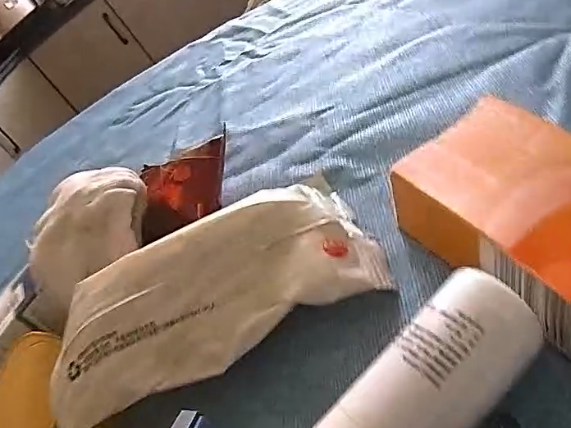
Prompt: How wide does the white pouch @ [173, 311] measure, in cm? Format: JSON
Response: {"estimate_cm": 4.9}

